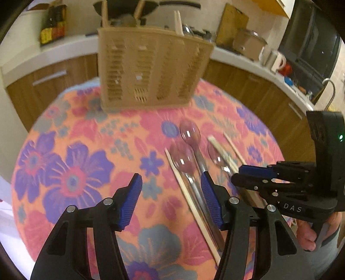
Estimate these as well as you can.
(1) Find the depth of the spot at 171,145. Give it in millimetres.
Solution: 205 millimetres
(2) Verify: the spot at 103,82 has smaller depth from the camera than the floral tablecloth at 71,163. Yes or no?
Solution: no
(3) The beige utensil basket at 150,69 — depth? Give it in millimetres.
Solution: 180 millimetres
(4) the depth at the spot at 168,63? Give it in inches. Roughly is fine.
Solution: 7 inches
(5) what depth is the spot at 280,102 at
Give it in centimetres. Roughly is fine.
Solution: 69 centimetres
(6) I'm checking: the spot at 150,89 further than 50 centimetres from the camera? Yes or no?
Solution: no
